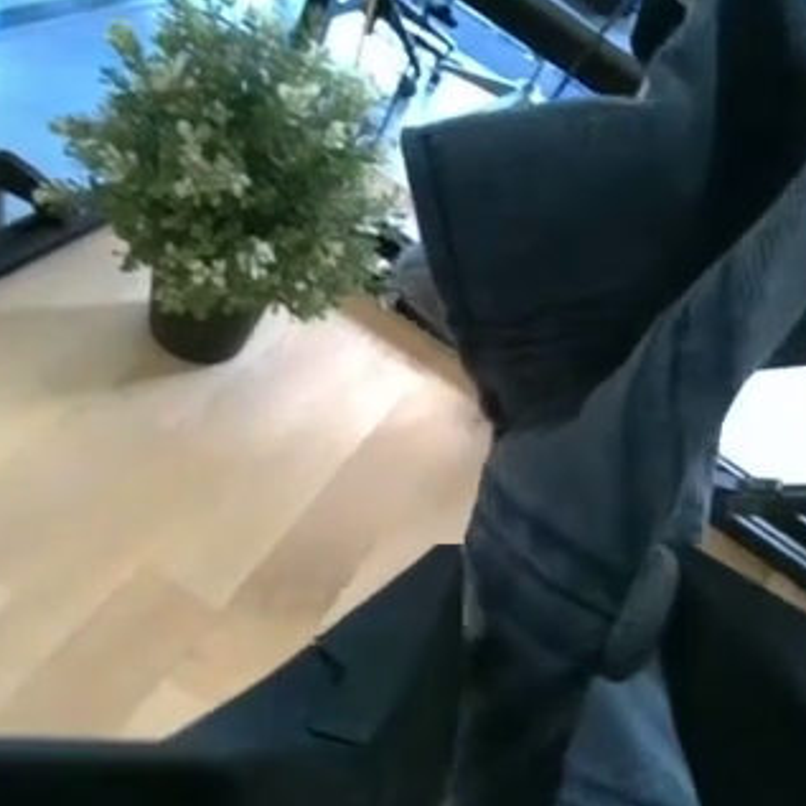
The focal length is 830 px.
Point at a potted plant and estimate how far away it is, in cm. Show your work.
Position in the image: (222, 148)
Edge pixels: (112, 29), (336, 303)
Size in pixels = sqrt((336 - 112)^2 + (303 - 29)^2) = 354 px
Actual size: about 17.5 cm
Depth = focal length * actual size / size in pixels = 830 * 17.5 / 354 = 41.0 cm
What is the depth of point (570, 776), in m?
0.104
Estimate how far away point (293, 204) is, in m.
0.431
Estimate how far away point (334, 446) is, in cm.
55.6
